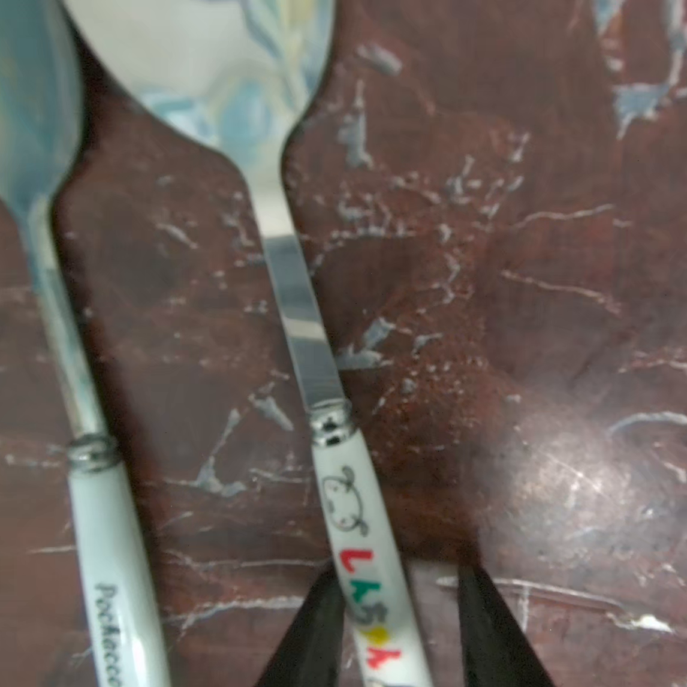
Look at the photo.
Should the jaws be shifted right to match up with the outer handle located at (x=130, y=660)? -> no
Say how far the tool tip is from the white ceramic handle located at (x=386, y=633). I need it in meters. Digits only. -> 0.013
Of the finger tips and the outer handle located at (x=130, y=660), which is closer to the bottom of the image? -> the outer handle located at (x=130, y=660)
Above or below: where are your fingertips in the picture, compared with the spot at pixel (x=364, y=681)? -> above
